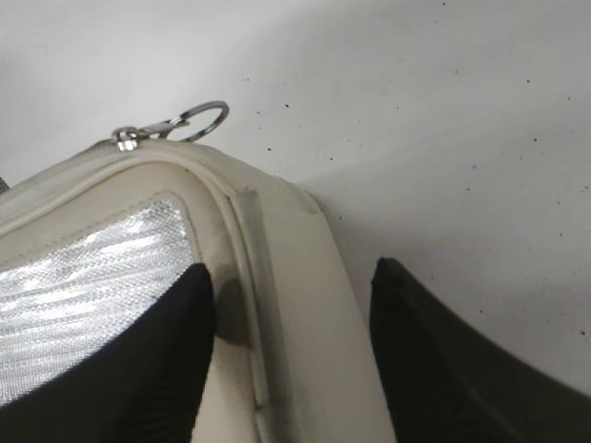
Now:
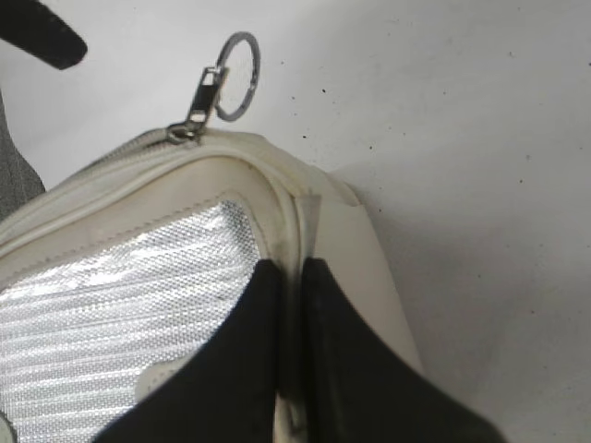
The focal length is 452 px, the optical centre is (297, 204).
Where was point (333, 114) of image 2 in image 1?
[296, 128]
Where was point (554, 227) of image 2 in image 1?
[499, 231]
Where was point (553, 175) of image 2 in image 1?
[497, 183]
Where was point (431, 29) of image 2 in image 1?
[385, 49]
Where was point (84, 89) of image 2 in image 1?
[58, 105]
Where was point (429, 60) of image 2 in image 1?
[383, 77]
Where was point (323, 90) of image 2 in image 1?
[286, 105]
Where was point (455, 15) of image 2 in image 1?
[406, 35]
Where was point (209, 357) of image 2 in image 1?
on the gripper
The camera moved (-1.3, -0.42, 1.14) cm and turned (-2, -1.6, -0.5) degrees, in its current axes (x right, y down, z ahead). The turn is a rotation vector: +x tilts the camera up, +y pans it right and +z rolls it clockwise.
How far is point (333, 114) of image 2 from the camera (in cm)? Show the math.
In image 1: (296, 128)
Lens distortion: small
Without the rotation = (296, 128) rotated by (2, 1.6, 0.5) degrees = (309, 112)
Parallax in x = 309 - 333 = -24 px
Pixels from centre = 309 - 297 = 12 px
Depth = (focal length × move right - pixels from centre × move ahead) / parallax = (452 × (-1.3) - 12 × 1.14) / (-24) = (-587.6 - 13.68) / (-24) = -601.28 / (-24) = 25.1 cm
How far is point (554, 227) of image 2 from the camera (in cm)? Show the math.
In image 1: (499, 231)
Lens distortion: small
Without the rotation = (499, 231) rotated by (2, 1.6, 0.5) degrees = (514, 217)
Parallax in x = 514 - 554 = -40 px
Pixels from centre = 514 - 297 = 217 px
Depth = (focal length × move right - pixels from centre × move ahead) / parallax = (452 × (-1.3) - 217 × 1.14) / (-40) = (-587.6 - 247.38) / (-40) = -834.98 / (-40) = 20.9 cm
